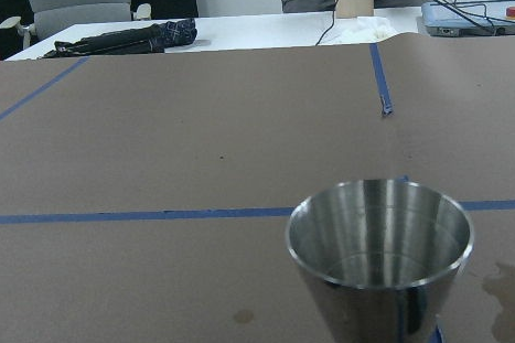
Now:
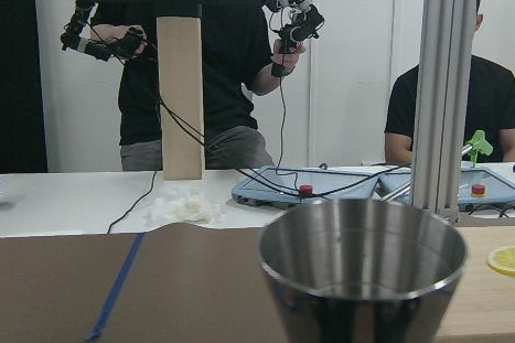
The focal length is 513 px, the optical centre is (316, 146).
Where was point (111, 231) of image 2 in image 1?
hidden
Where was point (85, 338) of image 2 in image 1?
[379, 113]
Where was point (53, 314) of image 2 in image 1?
[337, 98]
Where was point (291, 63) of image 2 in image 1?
out of view
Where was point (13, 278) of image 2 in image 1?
[281, 75]
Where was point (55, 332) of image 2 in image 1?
[349, 109]
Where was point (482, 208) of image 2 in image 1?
out of view
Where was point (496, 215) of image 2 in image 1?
out of view
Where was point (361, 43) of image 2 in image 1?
out of view
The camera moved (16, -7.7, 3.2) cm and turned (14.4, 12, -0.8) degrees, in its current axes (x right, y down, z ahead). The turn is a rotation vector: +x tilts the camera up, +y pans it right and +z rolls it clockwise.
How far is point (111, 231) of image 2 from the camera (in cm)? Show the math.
Match in image 1: hidden, so can't triangulate
Depth by eye ≈ 95.2 cm
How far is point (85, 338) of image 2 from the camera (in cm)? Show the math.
Match in image 1: (379, 113)
Lens distortion: small
Corrected for the turn = (379, 113) rotated by (-14.4, -12, 0.8) degrees = (270, 244)
Parallax in x = 270 − 85 = 185 px
Pixels from centre = 270 − 316 = -46 px
Depth = (focal length × move right − pixels from centre × move ahead) / parallax = (513 × 16 − (-46) × 3.2) / 185 = (8208 − (-147.2)) / 185 = 8355.2 / 185 = 45.2 cm
